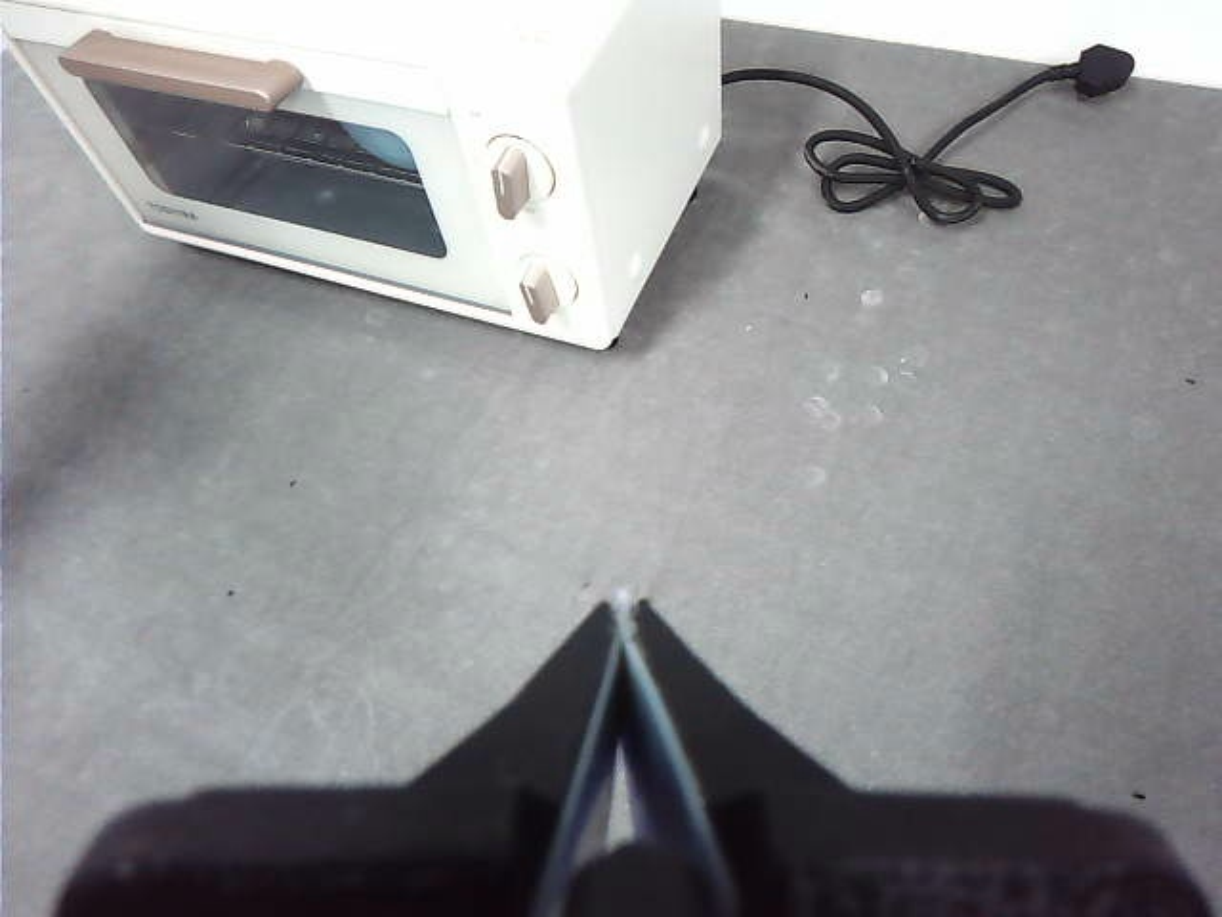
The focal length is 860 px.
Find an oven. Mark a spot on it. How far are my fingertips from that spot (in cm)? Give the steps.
Where the fingertips would meet: pixel (625, 621), depth ≈ 13.4 cm
Oven: pixel (411, 144), depth ≈ 43.4 cm
Forward = object depth - fingertip depth = 43.4 - 13.4 = 30.0 cm
Right of the fingertips ≈ -10.8 cm
Down from the fingertips ≈ -18.2 cm
Total distance = √(forward² + right² + down²) = √(30.0² + (-10.8)² + (-18.2)²) = 36.7 cm
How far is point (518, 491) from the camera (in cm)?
49.7
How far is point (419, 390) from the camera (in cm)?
54.5
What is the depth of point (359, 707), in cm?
43.5
